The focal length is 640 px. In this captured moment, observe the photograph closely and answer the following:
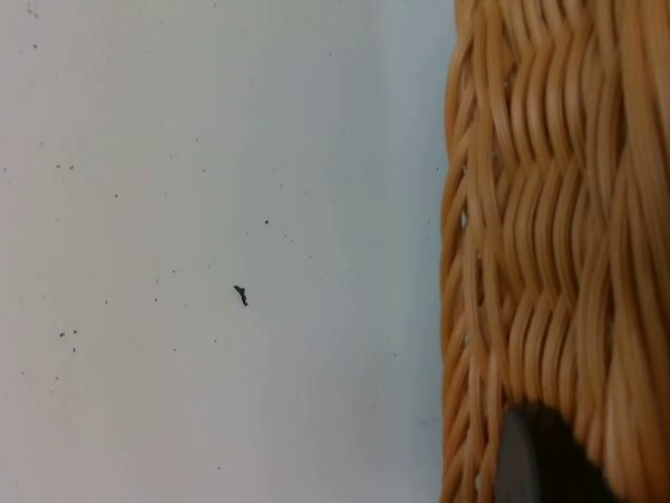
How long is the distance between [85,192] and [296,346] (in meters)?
0.104

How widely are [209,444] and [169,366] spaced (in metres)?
0.036

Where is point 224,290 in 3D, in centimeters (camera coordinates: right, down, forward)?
(-4.5, 1.1, 25.5)

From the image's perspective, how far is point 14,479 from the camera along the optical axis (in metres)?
0.213

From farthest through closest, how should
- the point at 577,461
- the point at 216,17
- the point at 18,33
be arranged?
the point at 216,17 > the point at 18,33 > the point at 577,461

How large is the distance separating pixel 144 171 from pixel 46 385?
8.2 centimetres

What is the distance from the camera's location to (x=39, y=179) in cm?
21.7

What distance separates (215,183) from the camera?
0.253 m

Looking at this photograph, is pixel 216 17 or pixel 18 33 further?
pixel 216 17

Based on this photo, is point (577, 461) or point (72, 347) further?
point (72, 347)

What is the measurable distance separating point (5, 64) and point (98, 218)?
0.187 feet

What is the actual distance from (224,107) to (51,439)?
13.8 cm

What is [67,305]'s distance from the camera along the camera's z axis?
0.732 ft

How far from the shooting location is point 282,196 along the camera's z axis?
270 mm

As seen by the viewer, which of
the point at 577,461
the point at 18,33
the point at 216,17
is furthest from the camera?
the point at 216,17

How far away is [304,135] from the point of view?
0.276m

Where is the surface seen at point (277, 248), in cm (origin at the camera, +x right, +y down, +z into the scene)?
(-2.6, -0.6, 26.8)

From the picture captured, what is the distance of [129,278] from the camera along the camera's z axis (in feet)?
0.771

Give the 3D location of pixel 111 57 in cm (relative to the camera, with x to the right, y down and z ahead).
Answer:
(-8.1, -7.3, 23.1)

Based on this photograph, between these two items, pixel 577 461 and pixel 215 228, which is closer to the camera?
pixel 577 461

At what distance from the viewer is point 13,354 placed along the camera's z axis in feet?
0.696

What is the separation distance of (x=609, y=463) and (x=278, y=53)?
0.729 feet

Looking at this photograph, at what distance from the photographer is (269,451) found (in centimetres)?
26.8
